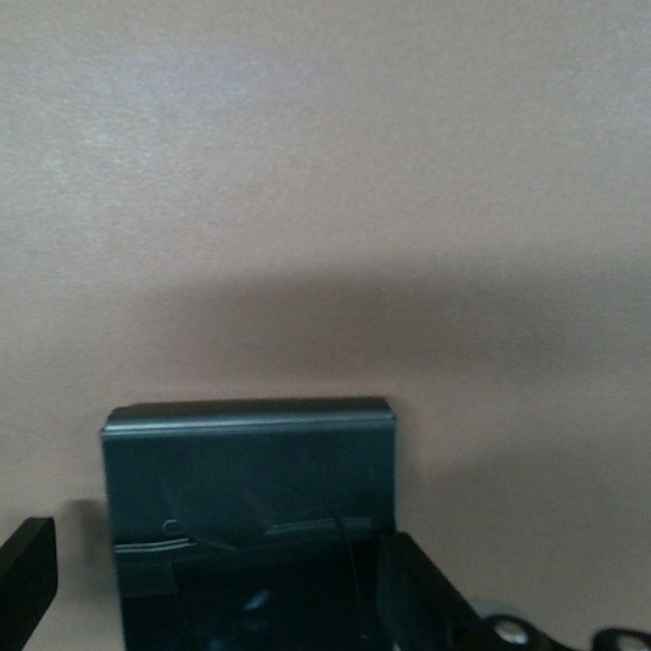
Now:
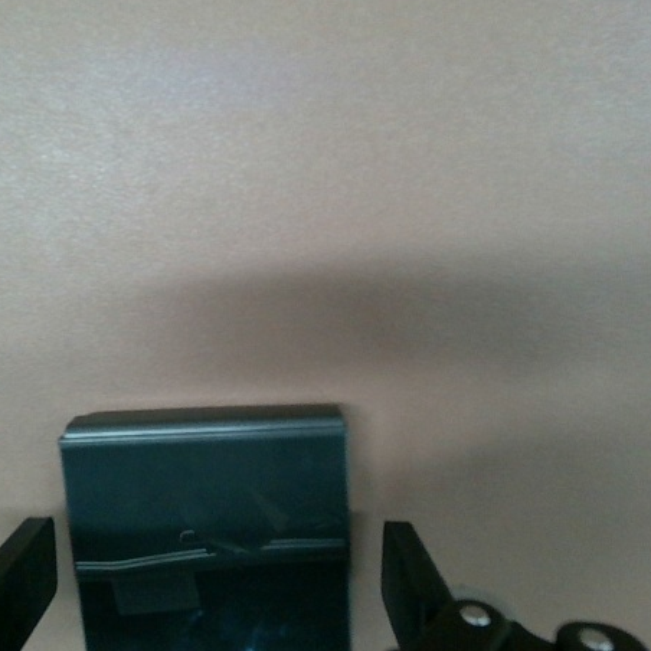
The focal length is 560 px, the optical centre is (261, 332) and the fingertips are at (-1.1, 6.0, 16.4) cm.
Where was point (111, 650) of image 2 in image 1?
[150, 647]
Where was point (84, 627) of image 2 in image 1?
[123, 623]
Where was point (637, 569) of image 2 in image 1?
out of view
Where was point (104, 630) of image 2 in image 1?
[142, 626]
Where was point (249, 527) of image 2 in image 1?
[290, 522]
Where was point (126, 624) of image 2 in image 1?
[164, 620]
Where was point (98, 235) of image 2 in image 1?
[142, 221]
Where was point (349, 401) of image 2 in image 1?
[394, 394]
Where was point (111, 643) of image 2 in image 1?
[150, 639]
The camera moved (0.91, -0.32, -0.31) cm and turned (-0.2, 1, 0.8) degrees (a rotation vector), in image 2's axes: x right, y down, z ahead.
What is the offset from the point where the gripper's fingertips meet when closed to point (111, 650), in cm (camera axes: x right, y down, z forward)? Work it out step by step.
Same point in image 1: (150, 647)
Lens distortion: small
With the camera's turn undone = (150, 647) rotated by (0.2, -1, -0.8) degrees = (144, 647)
Disparity in x = 144 − 111 = 33 px
Pixels from centre = 144 − 261 = -117 px
Depth = (focal length × move right − pixels from centre × move ahead) / disparity = (560 × 0.91 − (-117) × (-0.31)) / 33 = (509.6 − 36.27) / 33 = 473.33 / 33 = 14.3 cm
Right of the camera = (x − centre x) × depth / focal length = (111 − 261) × 14.3 / 560 = -3.8 cm
Down from the camera = (y − centre y) × depth / focal length = (650 − 332) × 14.3 / 560 = 8.1 cm
Offset = (right, down, depth) − fingertips = (-3.8, 8.1, 14.3) − (-1.1, 6.0, 16.4) = (-2.7, 2.1, -2.1) cm
Between the fingers? no
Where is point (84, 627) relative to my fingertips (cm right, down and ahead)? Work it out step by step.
Same point in image 1: (123, 623)
Lens distortion: small
With the camera's turn undone = (123, 623) rotated by (0.2, -1, -0.8) degrees = (117, 624)
Disparity in x = 117 − 84 = 33 px
Pixels from centre = 117 − 261 = -144 px
Depth = (focal length × move right − pixels from centre × move ahead) / disparity = (560 × 0.91 − (-144) × (-0.31)) / 33 = (509.6 − 44.64) / 33 = 464.96 / 33 = 14.1 cm
Right of the camera = (x − centre x) × depth / focal length = (84 − 261) × 14.1 / 560 = -4.5 cm
Down from the camera = (y − centre y) × depth / focal length = (627 − 332) × 14.1 / 560 = 7.4 cm
Offset = (right, down, depth) − fingertips = (-4.5, 7.4, 14.1) − (-1.1, 6.0, 16.4) = (-3.4, 1.4, -2.3) cm
Between the fingers? maybe
